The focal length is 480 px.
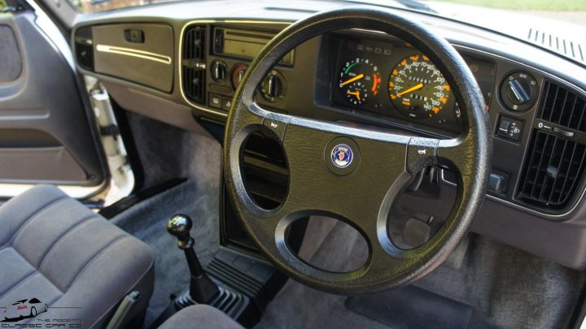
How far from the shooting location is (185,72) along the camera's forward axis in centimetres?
153

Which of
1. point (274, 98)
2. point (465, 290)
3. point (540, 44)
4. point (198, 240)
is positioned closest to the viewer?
point (540, 44)

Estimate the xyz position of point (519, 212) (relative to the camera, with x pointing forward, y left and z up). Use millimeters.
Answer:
(1123, -534, -113)

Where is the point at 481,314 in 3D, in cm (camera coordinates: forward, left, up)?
(156, -62, -49)

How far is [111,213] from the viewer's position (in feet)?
6.30

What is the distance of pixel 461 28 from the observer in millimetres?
1218

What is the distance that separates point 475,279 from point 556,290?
0.26m

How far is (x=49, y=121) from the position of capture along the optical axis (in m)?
2.00

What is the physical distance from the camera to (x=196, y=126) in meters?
1.68

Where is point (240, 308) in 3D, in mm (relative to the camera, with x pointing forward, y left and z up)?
(1432, 158, -433)

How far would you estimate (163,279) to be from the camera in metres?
1.79

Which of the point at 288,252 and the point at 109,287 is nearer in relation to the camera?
the point at 288,252

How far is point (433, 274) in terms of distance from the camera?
1.67 metres

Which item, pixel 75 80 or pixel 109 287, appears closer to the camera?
pixel 109 287

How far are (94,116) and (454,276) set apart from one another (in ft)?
5.32

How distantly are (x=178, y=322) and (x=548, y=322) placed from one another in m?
1.11

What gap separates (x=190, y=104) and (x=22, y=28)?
0.84 metres

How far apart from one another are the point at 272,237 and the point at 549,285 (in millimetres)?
999

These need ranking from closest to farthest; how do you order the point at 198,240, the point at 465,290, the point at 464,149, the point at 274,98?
1. the point at 464,149
2. the point at 274,98
3. the point at 465,290
4. the point at 198,240

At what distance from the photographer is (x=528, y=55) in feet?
3.24

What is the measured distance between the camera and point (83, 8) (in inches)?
78.7

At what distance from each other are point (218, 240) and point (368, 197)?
3.93ft

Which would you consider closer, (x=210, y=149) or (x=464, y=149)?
(x=464, y=149)
